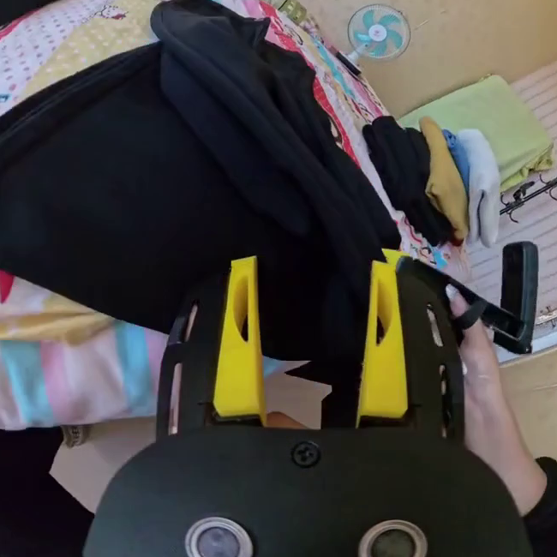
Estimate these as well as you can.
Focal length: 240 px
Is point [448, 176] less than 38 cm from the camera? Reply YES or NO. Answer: NO.
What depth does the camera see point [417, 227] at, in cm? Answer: Around 58.5 cm.
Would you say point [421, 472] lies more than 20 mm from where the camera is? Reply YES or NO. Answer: YES.
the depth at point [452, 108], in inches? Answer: Around 61.9 in.
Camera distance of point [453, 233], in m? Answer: Around 0.617 m.
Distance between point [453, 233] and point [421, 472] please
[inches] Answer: Around 31.3 in.
